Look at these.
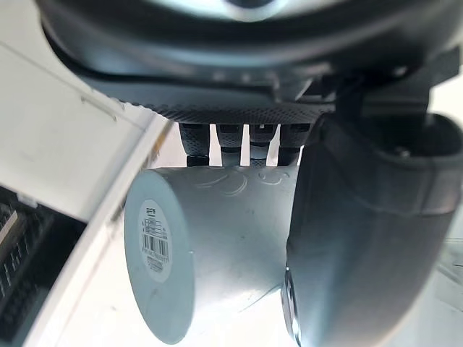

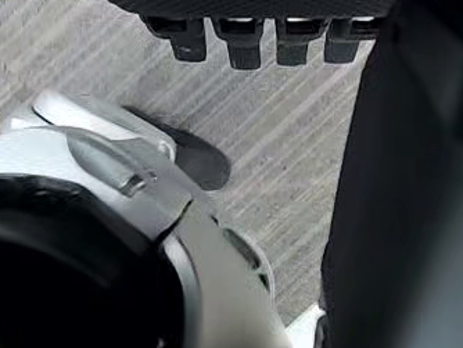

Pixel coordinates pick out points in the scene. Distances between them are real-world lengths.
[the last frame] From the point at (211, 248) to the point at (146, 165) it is 6cm.
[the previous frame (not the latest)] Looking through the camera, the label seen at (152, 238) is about 9cm away.
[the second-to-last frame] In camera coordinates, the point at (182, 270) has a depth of 8cm.
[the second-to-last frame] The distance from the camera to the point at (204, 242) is 8cm.
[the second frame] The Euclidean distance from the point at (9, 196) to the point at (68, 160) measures 3cm.
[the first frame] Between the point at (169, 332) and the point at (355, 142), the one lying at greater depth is the point at (169, 332).
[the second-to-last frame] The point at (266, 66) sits 5cm from the camera.
